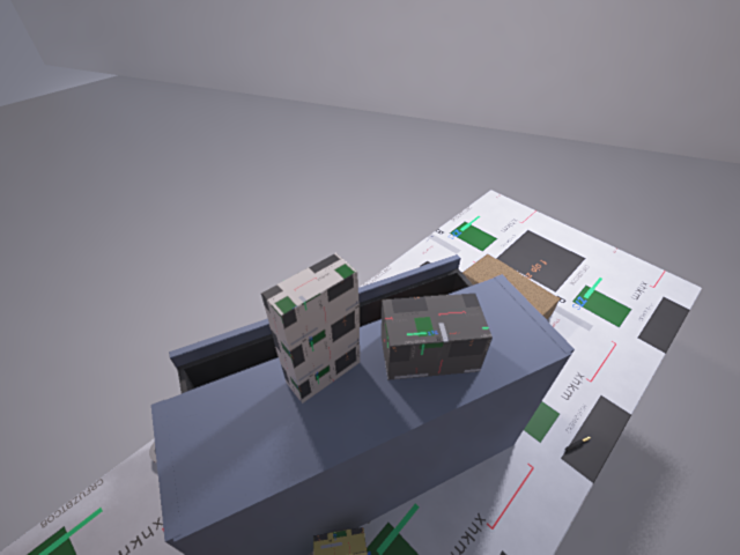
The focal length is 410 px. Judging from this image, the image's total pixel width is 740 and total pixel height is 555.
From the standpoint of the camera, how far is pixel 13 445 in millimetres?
1505

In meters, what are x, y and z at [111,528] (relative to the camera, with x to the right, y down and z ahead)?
(-0.424, 0.412, 0.669)

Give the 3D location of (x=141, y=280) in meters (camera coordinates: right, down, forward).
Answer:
(-1.170, 0.015, 2.093)

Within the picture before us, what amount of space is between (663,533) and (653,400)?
1.643 feet

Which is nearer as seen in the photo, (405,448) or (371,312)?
(405,448)

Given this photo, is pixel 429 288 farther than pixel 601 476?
No

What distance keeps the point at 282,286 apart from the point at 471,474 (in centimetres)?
54.5

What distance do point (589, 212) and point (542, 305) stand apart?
6.234ft

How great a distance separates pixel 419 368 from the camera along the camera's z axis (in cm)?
50.5

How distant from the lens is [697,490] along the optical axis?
55.28 inches

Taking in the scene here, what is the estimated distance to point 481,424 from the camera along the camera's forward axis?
0.585 m

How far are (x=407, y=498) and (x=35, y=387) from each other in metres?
1.737

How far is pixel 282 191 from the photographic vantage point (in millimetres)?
2652

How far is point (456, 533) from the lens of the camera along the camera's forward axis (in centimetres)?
66.6

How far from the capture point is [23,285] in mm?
2068

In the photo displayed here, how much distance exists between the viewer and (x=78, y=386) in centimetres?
167.3

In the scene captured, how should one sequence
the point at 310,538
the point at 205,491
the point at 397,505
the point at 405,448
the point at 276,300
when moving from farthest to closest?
the point at 397,505 → the point at 310,538 → the point at 405,448 → the point at 205,491 → the point at 276,300
